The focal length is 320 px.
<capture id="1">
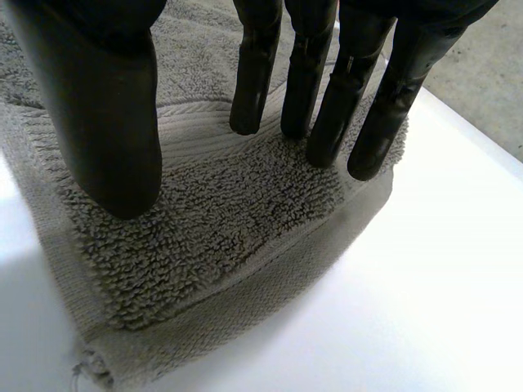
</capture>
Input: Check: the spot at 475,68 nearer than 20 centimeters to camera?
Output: Nope.
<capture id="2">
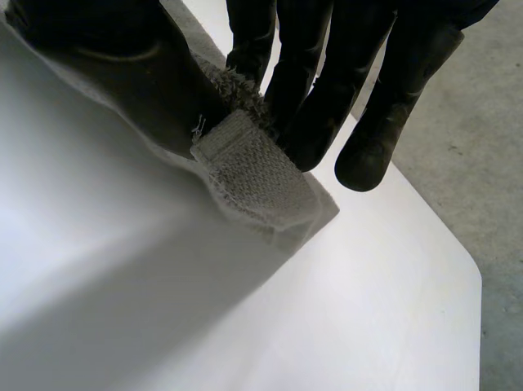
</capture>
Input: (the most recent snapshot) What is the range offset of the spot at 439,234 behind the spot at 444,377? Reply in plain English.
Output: The spot at 439,234 is farther by 22.8 centimeters.
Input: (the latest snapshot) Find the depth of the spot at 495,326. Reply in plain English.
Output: Estimated at 68.3 centimeters.
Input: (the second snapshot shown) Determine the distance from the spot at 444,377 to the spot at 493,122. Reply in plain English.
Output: Somewhere around 44.2 centimeters.
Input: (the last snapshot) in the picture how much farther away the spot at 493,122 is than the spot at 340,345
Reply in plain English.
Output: About 26.6 centimeters.
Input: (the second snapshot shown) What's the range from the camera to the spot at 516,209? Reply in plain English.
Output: It's 59.4 centimeters away.
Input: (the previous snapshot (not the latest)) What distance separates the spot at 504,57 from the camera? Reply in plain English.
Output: Somewhere near 52.8 centimeters.
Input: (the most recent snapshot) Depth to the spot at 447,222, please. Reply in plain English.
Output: Roughly 66.8 centimeters.
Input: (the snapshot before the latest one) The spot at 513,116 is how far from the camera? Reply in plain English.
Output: The spot at 513,116 sits about 54.3 centimeters away.
